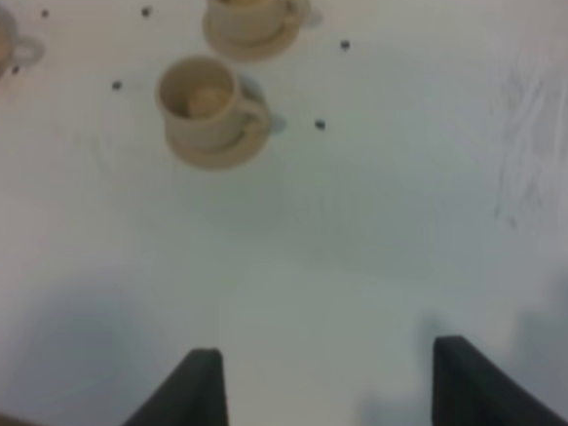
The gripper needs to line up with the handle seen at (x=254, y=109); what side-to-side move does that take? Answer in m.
About 0.032 m left.

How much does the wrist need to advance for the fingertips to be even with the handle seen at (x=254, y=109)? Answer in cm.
About 28.0 cm along the axis.

